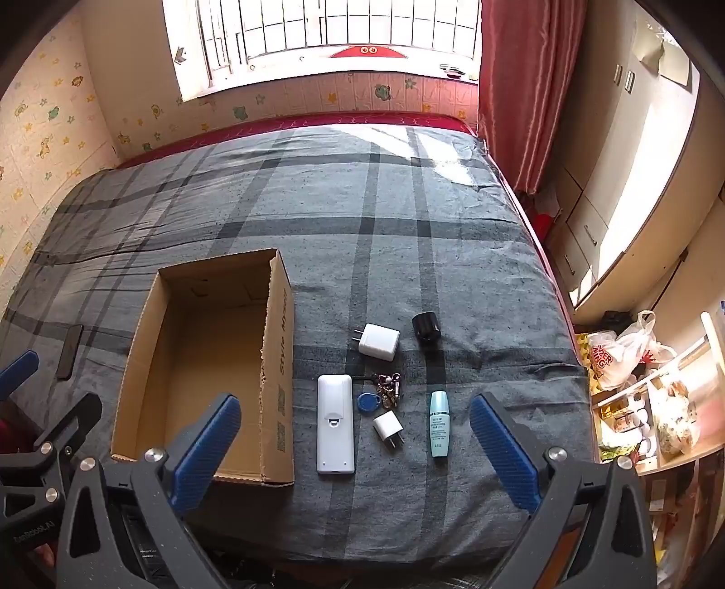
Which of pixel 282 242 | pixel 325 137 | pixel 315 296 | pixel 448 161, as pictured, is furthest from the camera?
pixel 325 137

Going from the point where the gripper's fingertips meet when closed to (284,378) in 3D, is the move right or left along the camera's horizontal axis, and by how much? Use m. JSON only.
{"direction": "left", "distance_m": 0.091}

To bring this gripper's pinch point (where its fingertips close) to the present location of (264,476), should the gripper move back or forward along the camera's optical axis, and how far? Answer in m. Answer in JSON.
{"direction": "forward", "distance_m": 0.089}

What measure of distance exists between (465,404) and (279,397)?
0.24 meters

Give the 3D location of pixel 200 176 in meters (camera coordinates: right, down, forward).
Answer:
(-0.510, -0.451, 0.724)

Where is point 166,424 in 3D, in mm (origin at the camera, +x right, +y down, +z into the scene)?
(-298, 171, 335)

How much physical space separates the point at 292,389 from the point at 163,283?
0.27m

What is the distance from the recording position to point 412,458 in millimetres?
314

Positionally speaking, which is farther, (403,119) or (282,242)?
(403,119)

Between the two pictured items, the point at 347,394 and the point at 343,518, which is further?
the point at 347,394

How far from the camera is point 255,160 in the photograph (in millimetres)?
734

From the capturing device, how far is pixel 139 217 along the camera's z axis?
65.2 cm

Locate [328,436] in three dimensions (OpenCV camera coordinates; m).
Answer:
(-0.036, 0.153, 0.325)

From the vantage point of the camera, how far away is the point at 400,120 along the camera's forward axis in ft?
3.17

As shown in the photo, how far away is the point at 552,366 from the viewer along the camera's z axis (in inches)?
13.81

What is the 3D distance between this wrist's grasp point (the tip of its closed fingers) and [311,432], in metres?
0.25

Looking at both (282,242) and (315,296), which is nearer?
(315,296)

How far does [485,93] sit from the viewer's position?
2.542ft

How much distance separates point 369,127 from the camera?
31.24 inches

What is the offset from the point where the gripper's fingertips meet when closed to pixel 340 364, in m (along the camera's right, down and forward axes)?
(-0.025, 0.034, 0.263)

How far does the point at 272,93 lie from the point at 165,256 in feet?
3.26

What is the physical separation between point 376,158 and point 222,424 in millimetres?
777

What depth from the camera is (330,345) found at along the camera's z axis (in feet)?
1.34

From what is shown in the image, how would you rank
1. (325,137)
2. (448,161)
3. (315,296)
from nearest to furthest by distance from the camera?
1. (315,296)
2. (448,161)
3. (325,137)

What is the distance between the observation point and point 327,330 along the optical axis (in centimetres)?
42.3

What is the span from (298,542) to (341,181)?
2.403 feet

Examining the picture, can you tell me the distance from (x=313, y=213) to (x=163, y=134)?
1378 mm
